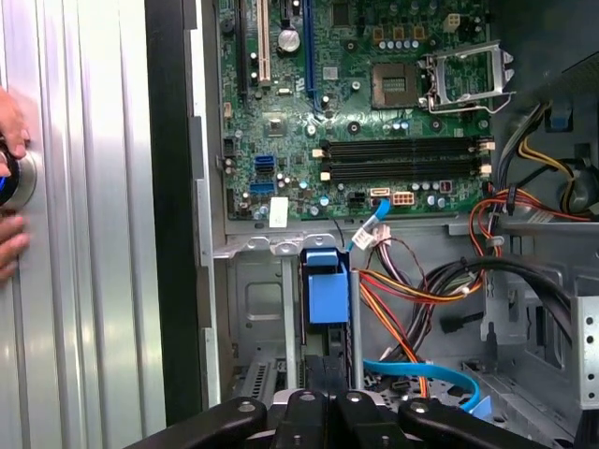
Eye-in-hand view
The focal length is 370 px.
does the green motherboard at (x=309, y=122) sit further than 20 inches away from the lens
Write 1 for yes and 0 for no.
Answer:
0
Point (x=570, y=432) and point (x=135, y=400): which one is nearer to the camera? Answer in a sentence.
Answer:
Between point (x=570, y=432) and point (x=135, y=400), the one that comes first in depth is point (x=570, y=432).
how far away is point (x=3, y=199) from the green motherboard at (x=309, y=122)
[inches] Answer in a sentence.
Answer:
The estimated distance from point (x=3, y=199) to the green motherboard at (x=309, y=122) is 11.5 inches.
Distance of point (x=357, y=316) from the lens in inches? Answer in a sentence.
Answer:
In camera coordinates, point (x=357, y=316) has a depth of 8.3 inches.
